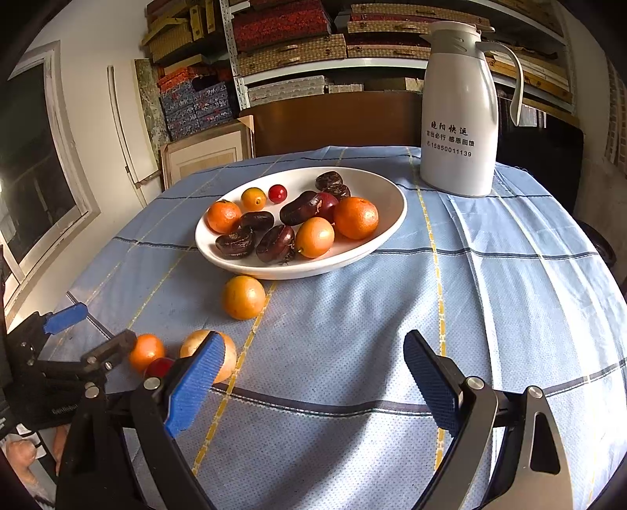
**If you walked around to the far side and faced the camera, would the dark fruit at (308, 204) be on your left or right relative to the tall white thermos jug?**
right

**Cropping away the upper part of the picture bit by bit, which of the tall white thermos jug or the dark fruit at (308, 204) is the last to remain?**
the dark fruit

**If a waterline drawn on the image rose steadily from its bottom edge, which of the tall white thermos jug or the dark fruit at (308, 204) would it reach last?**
the tall white thermos jug

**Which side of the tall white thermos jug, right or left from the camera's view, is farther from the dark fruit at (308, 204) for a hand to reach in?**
right

